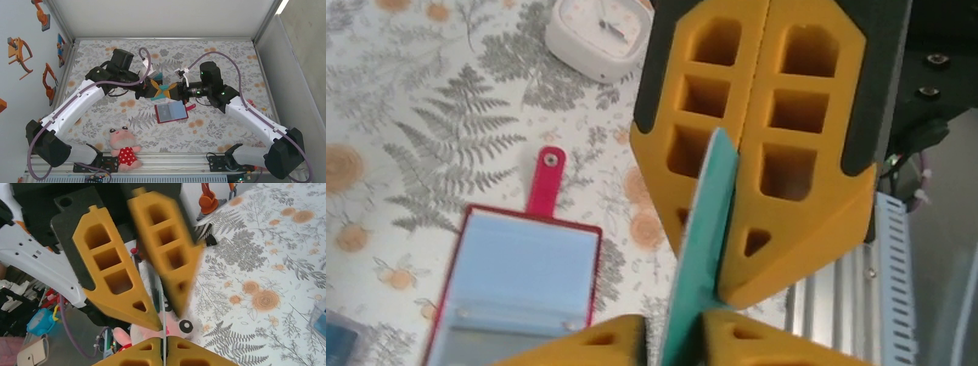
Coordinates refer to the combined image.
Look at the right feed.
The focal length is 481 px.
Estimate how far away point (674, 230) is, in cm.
10.0
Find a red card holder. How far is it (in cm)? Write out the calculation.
Location: (511, 278)
Endpoints: (447, 274), (591, 316)
Apparent size = sqrt((591 - 447)^2 + (316 - 274)^2) = 150 px
Physical size: about 10.5 cm
Depth = focal length * physical size / apparent size = 481 * 10.5 / 150 = 33.7 cm
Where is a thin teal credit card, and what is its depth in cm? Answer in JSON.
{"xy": [699, 230], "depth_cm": 8.6}
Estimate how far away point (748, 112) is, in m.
0.096
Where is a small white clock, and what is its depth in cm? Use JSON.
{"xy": [599, 25], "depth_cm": 45.2}
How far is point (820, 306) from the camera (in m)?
0.421
